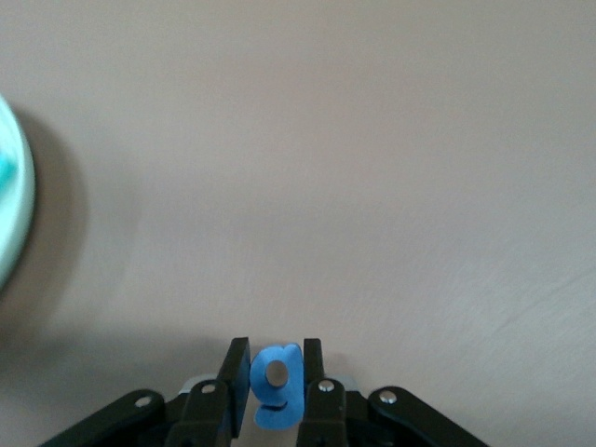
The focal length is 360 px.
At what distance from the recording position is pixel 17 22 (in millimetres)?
277

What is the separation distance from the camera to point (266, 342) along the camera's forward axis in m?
0.190

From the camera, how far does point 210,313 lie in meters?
0.197

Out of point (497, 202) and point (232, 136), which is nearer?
point (497, 202)

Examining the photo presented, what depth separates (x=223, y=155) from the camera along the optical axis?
0.225m

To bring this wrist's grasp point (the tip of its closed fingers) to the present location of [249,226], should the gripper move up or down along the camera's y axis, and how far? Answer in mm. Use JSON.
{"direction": "up", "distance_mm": 59}

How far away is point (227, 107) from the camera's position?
0.772 ft

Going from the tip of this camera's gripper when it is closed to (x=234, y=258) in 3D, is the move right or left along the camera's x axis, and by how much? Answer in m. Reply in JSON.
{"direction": "left", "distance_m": 0.027}

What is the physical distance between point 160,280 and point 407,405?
15.2cm

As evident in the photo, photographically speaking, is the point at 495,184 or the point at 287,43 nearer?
the point at 495,184

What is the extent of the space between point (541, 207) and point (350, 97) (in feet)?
0.419

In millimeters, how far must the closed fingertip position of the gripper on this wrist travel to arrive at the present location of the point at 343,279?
56

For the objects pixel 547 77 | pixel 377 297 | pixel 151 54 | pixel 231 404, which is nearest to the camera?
pixel 231 404

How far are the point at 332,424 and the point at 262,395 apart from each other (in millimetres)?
82

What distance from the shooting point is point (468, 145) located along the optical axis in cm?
21.1

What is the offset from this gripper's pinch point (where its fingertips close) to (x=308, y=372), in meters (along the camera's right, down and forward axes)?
(0.014, -0.007, -0.036)

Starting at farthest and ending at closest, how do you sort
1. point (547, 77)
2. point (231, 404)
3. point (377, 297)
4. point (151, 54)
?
point (151, 54)
point (547, 77)
point (377, 297)
point (231, 404)

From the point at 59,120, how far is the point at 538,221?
0.308 metres

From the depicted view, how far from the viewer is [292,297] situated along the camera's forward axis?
0.642 feet

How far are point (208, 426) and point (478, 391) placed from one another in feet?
0.463

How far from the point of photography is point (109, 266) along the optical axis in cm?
21.1

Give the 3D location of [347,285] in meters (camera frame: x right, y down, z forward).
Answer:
(0.026, 0.033, 0.195)

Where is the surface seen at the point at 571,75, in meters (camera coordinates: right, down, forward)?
(0.166, -0.091, 0.219)

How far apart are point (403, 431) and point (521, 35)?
0.251 m

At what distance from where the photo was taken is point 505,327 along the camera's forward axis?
0.181m

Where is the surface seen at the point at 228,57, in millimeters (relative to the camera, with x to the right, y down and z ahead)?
(-49, -116, 248)

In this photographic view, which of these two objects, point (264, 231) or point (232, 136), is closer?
point (264, 231)
